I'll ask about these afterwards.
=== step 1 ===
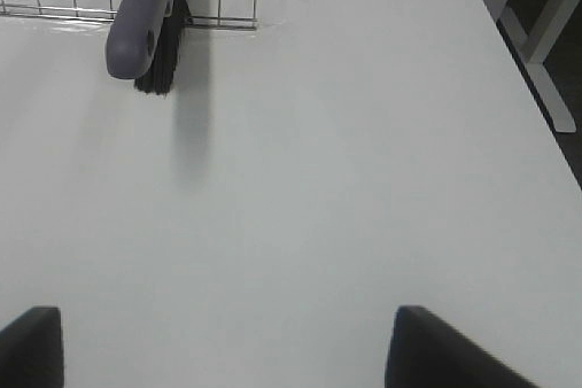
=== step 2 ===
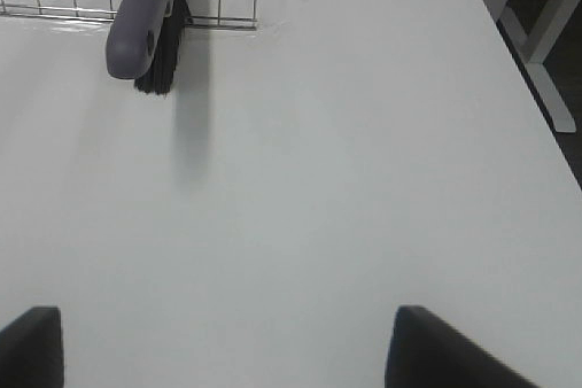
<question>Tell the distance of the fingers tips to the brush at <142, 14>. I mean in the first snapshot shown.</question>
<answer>about 30.5 centimeters</answer>
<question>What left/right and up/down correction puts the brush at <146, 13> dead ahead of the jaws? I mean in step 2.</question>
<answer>4.6 centimeters to the left and 5.1 centimeters up</answer>
